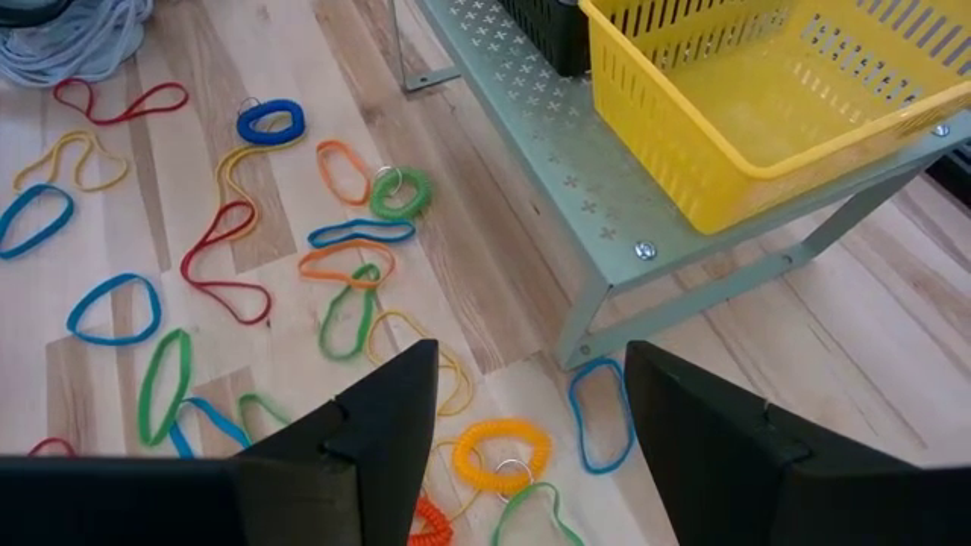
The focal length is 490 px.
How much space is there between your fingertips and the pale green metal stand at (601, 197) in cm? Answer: 13.2 cm
